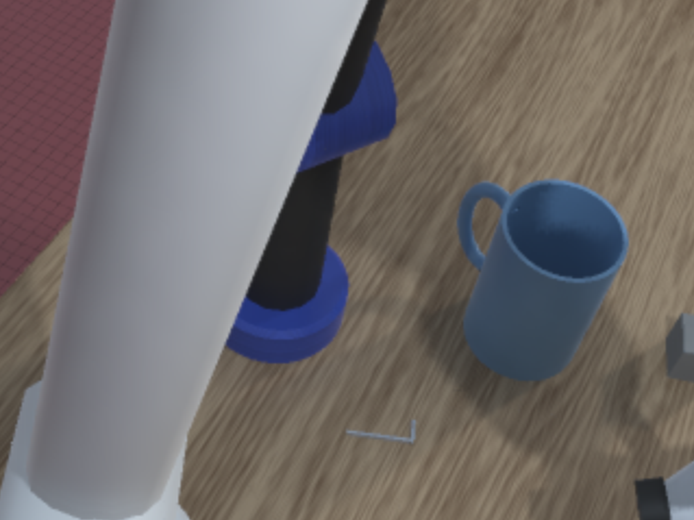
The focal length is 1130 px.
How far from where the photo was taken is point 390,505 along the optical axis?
26.01 inches

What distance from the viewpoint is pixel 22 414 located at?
523 millimetres

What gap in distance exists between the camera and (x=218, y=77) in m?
0.276

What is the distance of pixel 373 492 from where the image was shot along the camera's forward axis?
66.5 centimetres

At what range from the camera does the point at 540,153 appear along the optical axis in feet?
2.801

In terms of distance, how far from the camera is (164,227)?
322mm

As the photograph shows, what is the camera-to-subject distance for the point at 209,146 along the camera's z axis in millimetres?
295
